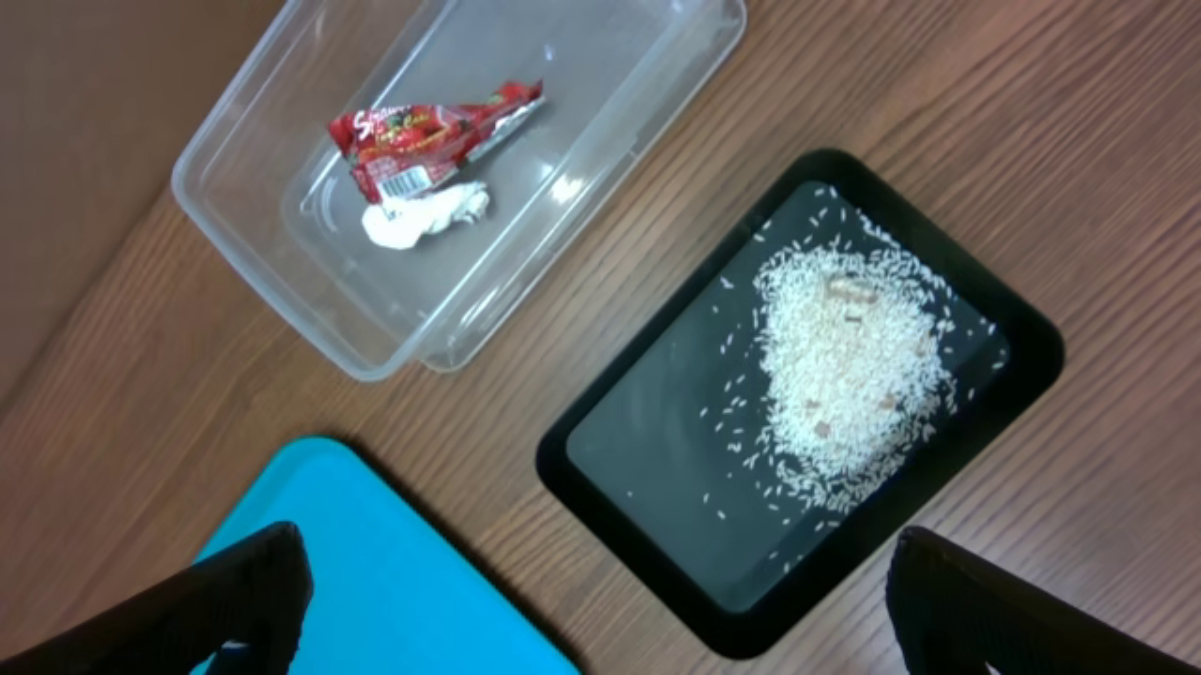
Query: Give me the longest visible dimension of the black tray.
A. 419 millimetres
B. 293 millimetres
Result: B
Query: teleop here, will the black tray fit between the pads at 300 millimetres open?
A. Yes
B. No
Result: A
